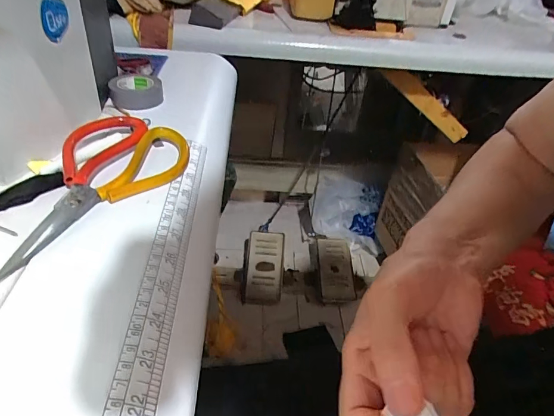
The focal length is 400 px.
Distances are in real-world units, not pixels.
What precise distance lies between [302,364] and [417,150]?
3.130 feet

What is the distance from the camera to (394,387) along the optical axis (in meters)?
0.20

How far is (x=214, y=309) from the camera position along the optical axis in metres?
1.06

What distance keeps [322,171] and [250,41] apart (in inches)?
27.99

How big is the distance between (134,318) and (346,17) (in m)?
0.77

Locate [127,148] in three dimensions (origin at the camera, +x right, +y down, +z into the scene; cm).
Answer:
(-13.7, -5.5, 36.6)

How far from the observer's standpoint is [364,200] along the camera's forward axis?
137.6 cm

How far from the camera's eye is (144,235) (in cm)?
28.8

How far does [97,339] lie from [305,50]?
61.4cm

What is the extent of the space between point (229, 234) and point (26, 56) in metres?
1.14

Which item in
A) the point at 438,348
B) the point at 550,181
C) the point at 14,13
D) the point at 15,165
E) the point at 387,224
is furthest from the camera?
the point at 387,224

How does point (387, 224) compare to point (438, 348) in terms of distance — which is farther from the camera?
point (387, 224)

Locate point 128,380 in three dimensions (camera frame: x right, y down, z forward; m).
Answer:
(-0.077, 0.089, 0.207)

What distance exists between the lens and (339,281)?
49.61 inches

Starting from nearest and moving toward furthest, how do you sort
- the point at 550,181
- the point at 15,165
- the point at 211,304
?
1. the point at 15,165
2. the point at 550,181
3. the point at 211,304

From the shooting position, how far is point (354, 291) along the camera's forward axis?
125.9 centimetres

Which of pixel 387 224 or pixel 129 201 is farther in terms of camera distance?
pixel 387 224

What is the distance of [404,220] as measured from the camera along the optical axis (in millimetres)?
1284

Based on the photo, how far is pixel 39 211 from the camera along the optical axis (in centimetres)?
30.0

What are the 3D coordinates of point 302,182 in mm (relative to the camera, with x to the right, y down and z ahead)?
(90, -88, 1390)

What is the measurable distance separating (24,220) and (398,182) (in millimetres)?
1089

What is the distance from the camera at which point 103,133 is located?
38.3 cm

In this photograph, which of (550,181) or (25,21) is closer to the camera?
(25,21)
